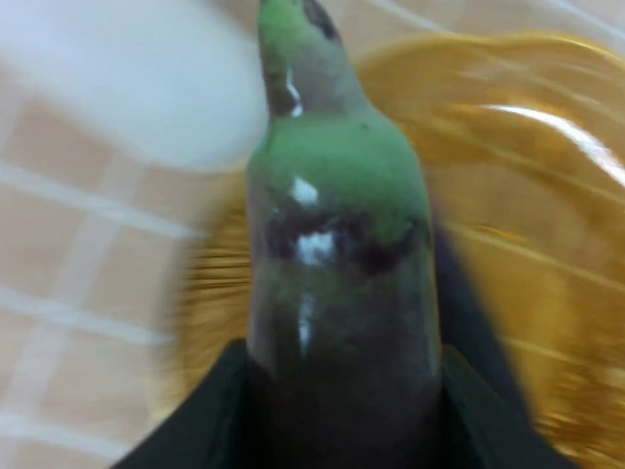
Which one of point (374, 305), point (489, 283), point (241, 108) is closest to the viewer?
point (374, 305)

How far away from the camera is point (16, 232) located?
0.203m

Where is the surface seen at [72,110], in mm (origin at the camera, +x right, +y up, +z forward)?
(-85, 44, 212)

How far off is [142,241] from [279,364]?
0.138 m

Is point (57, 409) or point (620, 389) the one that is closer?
point (57, 409)

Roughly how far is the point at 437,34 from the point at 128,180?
140mm

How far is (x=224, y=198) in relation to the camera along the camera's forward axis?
222 mm

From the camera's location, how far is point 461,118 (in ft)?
0.736

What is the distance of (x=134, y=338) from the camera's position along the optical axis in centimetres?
20.8

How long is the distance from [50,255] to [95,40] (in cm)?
7.4

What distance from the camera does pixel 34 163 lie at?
0.207 meters

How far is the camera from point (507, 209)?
0.793ft

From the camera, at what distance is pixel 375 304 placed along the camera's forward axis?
8.6cm

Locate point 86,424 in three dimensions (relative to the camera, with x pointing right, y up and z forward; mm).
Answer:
(-76, -64, 201)

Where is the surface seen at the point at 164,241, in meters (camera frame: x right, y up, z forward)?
(-0.054, -0.003, 0.214)

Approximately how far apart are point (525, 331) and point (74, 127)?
192mm

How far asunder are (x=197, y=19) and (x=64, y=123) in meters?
0.065

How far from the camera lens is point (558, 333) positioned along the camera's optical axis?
0.246 m

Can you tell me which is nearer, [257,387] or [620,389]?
[257,387]

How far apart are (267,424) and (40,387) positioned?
139 millimetres

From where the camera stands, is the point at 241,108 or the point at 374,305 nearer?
the point at 374,305

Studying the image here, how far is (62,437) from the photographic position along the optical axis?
0.653ft

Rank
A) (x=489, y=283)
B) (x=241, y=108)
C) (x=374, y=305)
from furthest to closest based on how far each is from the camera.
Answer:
(x=489, y=283), (x=241, y=108), (x=374, y=305)
